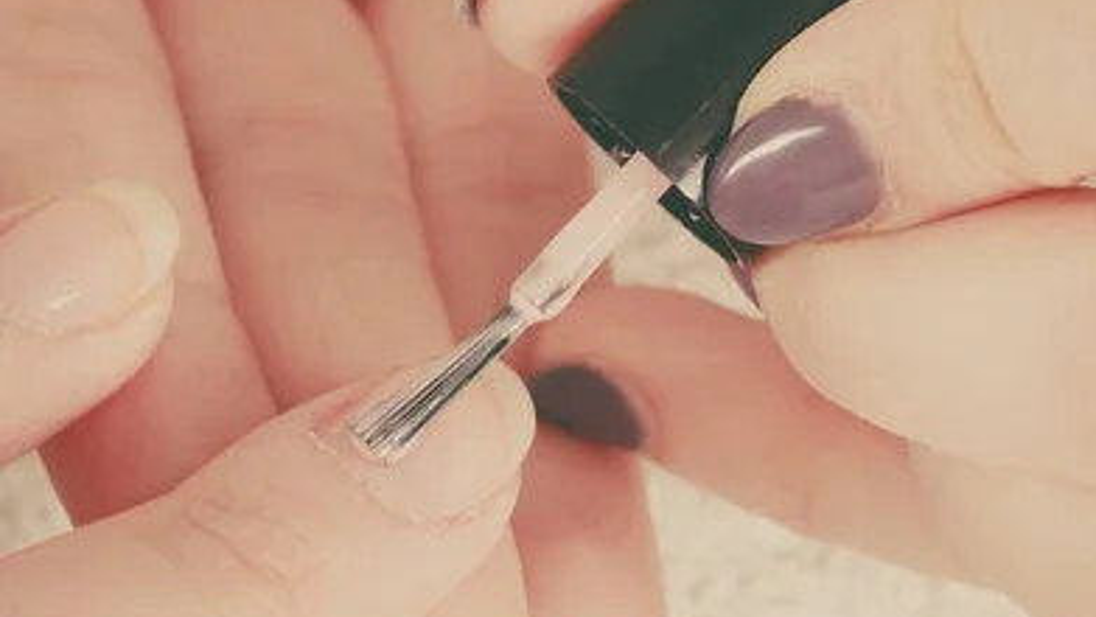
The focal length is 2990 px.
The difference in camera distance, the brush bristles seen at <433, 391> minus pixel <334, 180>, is -4 cm.
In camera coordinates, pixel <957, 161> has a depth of 19 cm.
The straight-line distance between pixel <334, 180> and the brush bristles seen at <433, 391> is 4 cm.
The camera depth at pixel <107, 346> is 20 cm.
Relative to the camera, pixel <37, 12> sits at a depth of 23 cm.
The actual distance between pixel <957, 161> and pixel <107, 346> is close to 6 cm.
